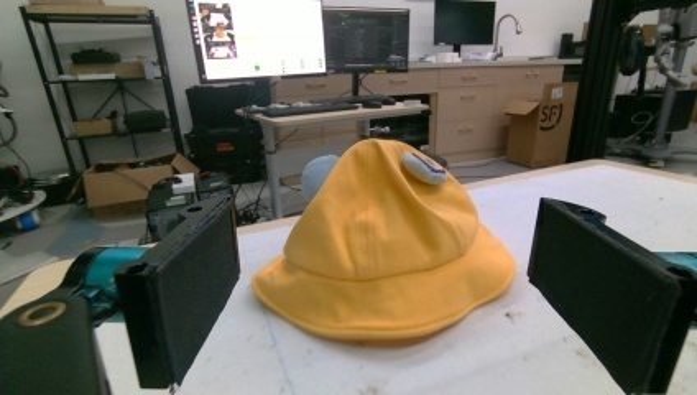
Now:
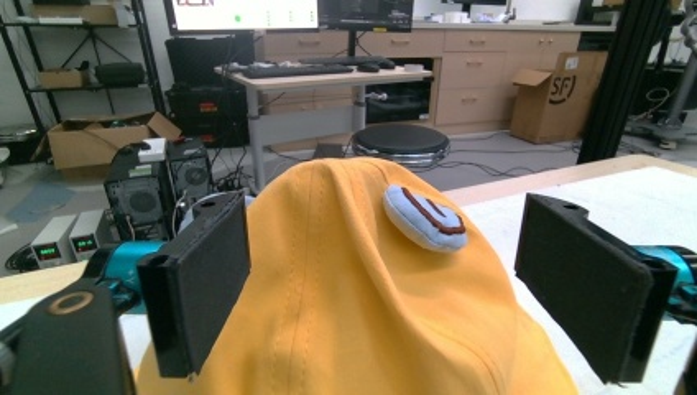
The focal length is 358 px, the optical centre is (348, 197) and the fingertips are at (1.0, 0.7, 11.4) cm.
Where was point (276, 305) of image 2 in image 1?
[354, 206]
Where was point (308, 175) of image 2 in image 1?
[366, 145]
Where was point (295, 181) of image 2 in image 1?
[359, 149]
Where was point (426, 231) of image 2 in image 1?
[424, 170]
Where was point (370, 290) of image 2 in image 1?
[399, 194]
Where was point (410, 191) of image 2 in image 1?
[415, 154]
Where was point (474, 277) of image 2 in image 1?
[453, 200]
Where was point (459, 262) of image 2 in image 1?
[444, 191]
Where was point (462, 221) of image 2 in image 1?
[444, 169]
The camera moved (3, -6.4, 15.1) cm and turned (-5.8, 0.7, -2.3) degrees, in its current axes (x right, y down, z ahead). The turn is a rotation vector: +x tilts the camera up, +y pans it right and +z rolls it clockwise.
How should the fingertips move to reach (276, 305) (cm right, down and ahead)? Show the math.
In image 1: (354, 206)
Lens distortion: small
With the camera's turn undone = (354, 206) rotated by (5.8, -0.7, 2.3) degrees = (350, 170)
Disparity in y = 170 − 305 = -135 px
Pixels from centre = 170 − 197 = -27 px
Depth = (focal length × move down − pixels from centre × move ahead) ÷ disparity = (358 × (-6.4) − (-27) × 15.1) ÷ (-135) = (-2291.2 − (-407.7)) ÷ (-135) = -1883.5 ÷ (-135) = 14.0 cm
Right of the camera = (x − centre x) × depth ÷ focal length = (276 − 348) × 14.0 ÷ 358 = -2.8 cm
Down from the camera = (y − centre y) × depth ÷ focal length = (305 − 197) × 14.0 ÷ 358 = 4.2 cm
Offset = (right, down, depth) − fingertips = (-2.8, 4.2, 14.0) − (1.0, 0.7, 11.4) = (-3.8, 3.5, 2.6) cm
Would the fingertips close on that exact spot? no
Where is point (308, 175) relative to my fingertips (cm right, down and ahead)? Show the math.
In image 1: (366, 145)
Lens distortion: small
With the camera's turn undone = (366, 145) rotated by (5.8, -0.7, 2.3) degrees = (365, 108)
Disparity in y = 108 − 175 = -67 px
Pixels from centre = 108 − 197 = -89 px
Depth = (focal length × move down − pixels from centre × move ahead) ÷ disparity = (358 × (-6.4) − (-89) × 15.1) ÷ (-67) = (-2291.2 − (-1343.9)) ÷ (-67) = -947.3 ÷ (-67) = 14.1 cm
Right of the camera = (x − centre x) × depth ÷ focal length = (308 − 348) × 14.1 ÷ 358 = -1.6 cm
Down from the camera = (y − centre y) × depth ÷ focal length = (175 − 197) × 14.1 ÷ 358 = -0.9 cm
Offset = (right, down, depth) − fingertips = (-1.6, -0.9, 14.1) − (1.0, 0.7, 11.4) = (-2.6, -1.6, 2.7) cm
Would the fingertips close on that exact spot? no
